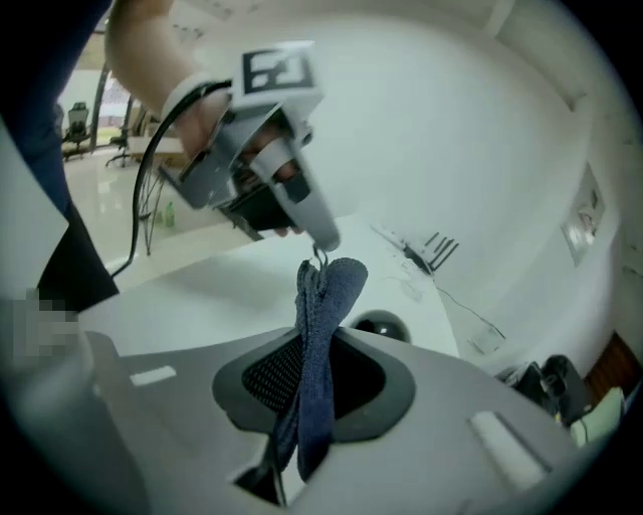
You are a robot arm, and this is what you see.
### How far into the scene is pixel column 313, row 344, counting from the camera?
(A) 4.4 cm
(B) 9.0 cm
B

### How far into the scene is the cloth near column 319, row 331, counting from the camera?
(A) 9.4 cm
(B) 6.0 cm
A

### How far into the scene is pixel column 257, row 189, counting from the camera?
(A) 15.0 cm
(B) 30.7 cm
A

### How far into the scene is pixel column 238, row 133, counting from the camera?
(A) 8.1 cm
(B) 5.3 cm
A

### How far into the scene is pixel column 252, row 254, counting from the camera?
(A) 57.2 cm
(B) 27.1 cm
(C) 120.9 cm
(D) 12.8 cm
B

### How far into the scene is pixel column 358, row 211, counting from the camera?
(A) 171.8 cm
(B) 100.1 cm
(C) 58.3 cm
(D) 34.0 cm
B

